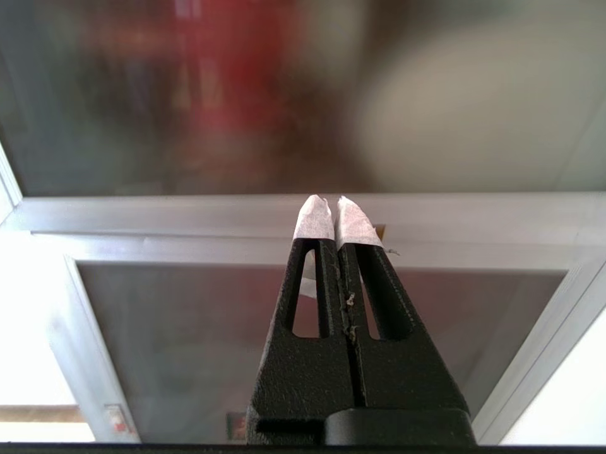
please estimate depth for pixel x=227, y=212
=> approximately 38.2 centimetres
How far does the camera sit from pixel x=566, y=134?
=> approximately 36.9 centimetres
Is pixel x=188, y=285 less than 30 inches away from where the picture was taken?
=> yes
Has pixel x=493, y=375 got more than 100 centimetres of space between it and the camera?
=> no
